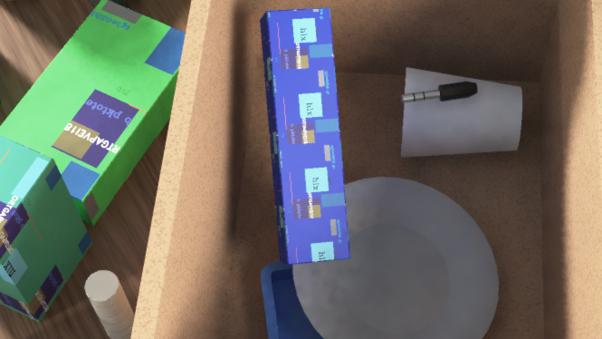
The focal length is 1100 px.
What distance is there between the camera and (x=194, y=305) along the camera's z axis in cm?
68.9

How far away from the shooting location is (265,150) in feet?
2.904

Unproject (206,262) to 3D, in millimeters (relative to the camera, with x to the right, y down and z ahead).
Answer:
(-62, 61, 727)

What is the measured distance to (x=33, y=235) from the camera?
0.760m

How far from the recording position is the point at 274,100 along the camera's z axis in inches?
29.09

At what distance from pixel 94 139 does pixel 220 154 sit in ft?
0.467

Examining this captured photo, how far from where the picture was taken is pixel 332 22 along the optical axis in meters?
0.865

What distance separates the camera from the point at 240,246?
0.843 meters

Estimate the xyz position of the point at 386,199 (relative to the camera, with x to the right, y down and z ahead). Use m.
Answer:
(0.064, 0.023, 0.818)

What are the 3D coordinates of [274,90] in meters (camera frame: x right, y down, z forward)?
(-0.018, -0.053, 0.739)

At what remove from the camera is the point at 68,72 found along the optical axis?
888 millimetres

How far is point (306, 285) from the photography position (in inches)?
30.42

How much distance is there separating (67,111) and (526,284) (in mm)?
379

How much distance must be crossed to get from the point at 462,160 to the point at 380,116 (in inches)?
3.04

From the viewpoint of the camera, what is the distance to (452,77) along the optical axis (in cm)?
84.0
